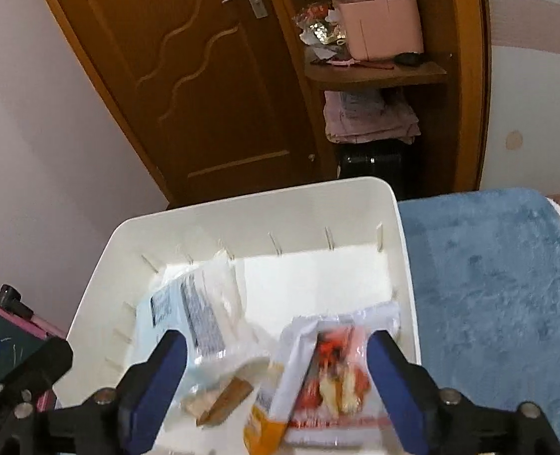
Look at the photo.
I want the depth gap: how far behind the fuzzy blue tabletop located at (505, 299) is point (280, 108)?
Point (280, 108) sits 38.1 inches further back.
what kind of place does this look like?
it looks like a room in a home, with a brown door and some wooden shelves at the back.
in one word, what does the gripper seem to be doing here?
picking
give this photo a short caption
gripper over a white bin of plastic packages
